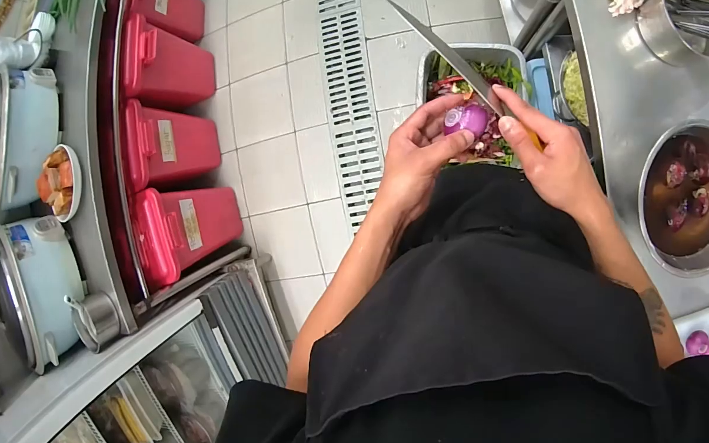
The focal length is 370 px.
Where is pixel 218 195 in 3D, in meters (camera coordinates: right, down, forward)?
(-0.577, -0.108, 1.454)

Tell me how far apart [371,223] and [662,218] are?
435 millimetres

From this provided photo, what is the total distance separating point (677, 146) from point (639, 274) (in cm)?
26.8

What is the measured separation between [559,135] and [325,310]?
0.30 metres

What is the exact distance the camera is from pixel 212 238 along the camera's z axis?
4.301 feet

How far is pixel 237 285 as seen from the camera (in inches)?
53.15

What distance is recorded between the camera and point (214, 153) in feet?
5.06

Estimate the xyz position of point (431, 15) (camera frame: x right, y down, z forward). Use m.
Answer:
(0.250, -0.804, 1.233)

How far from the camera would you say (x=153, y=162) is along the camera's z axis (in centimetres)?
113.1

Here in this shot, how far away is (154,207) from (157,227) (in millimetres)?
64

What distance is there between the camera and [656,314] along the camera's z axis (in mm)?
279

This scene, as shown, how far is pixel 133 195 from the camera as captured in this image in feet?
3.50

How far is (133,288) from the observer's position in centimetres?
101.4

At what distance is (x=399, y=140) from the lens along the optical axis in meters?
0.38

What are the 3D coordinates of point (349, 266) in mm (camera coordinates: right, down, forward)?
(-6, 47, 391)

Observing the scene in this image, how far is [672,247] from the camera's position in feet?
1.31

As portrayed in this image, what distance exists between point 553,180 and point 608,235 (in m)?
0.08
